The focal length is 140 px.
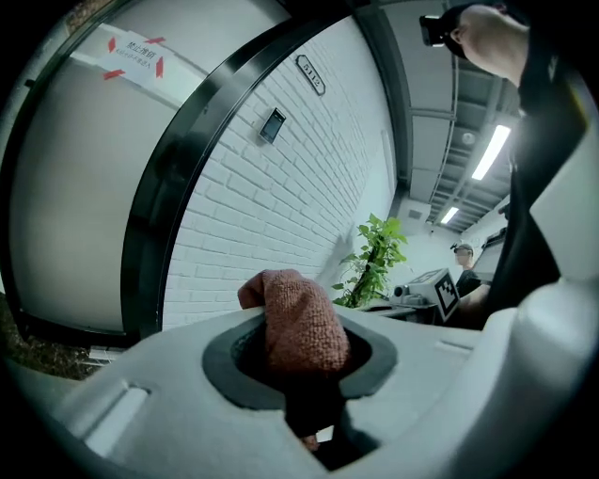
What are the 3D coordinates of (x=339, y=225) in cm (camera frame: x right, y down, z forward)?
(37.2, -13.0, 127.2)

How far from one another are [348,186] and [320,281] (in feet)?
3.046

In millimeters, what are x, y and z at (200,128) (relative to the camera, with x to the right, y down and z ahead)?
(-293, -329, 303)

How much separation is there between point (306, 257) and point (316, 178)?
1.805 feet

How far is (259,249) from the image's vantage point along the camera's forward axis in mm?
689

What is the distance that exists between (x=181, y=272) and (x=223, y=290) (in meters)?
0.217

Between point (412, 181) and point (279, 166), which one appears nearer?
point (279, 166)

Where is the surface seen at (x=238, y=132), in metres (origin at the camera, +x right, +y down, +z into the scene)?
(-0.225, -0.395, 0.423)

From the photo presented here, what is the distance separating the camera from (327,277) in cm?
145.2

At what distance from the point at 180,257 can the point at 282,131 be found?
2.211 ft

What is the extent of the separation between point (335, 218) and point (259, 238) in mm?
723

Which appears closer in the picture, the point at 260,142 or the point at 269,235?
the point at 260,142

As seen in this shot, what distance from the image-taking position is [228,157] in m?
0.439

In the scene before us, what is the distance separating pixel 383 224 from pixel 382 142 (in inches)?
46.99

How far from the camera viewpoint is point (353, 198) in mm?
1313

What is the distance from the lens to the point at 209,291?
0.545 meters

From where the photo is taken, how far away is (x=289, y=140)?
1.951ft

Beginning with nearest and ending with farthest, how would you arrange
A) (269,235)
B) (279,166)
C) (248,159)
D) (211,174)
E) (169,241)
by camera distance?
(169,241) → (211,174) → (248,159) → (279,166) → (269,235)

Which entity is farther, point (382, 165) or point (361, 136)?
point (382, 165)

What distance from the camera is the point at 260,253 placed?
70.5 cm

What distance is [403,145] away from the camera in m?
2.008

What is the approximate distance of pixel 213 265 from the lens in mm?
534

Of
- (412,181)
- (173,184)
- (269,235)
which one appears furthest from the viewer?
(412,181)
